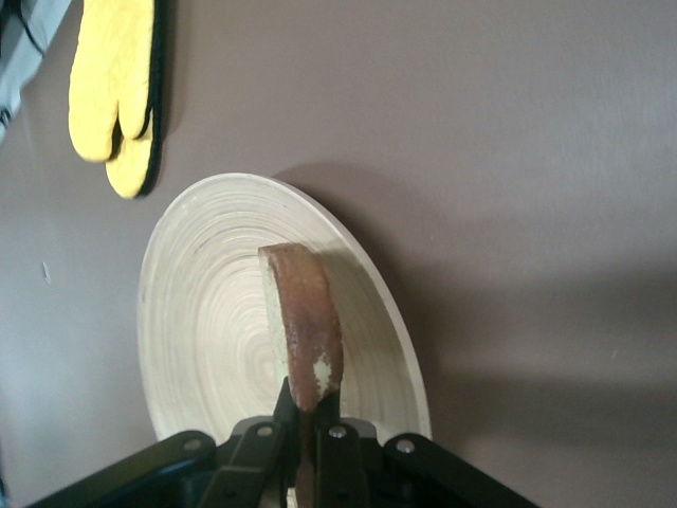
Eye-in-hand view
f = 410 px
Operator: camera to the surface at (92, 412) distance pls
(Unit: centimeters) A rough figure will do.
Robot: 61 centimeters
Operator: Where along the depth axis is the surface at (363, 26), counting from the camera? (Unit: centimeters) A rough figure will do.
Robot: 25 centimeters
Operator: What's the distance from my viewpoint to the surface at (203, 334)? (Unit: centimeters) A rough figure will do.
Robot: 36 centimeters
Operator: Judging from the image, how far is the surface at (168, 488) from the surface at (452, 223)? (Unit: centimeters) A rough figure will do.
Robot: 18 centimeters
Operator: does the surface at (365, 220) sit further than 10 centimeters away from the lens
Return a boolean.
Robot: true
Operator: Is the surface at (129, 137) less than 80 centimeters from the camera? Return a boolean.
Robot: true
